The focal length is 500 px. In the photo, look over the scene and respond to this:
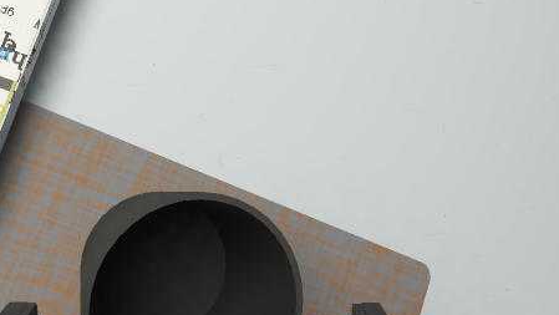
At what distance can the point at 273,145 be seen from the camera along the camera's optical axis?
33.0cm

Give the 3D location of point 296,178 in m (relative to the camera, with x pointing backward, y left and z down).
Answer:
(-0.335, -0.011, 0.014)

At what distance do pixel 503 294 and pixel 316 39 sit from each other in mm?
236

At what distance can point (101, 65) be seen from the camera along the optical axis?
0.292 m

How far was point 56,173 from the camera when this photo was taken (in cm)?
27.7

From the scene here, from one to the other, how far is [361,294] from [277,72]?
159 mm

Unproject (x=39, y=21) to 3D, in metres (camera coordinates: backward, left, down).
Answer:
(-0.255, 0.126, -0.071)

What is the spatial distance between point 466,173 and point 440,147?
29mm

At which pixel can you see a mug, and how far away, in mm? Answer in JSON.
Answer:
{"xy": [184, 294], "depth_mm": 296}

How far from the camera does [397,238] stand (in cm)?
36.1

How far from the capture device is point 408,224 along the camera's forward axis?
365 millimetres

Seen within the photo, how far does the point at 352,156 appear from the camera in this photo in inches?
13.84

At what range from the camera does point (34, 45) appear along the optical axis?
0.837 feet

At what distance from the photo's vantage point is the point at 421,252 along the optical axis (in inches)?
14.46
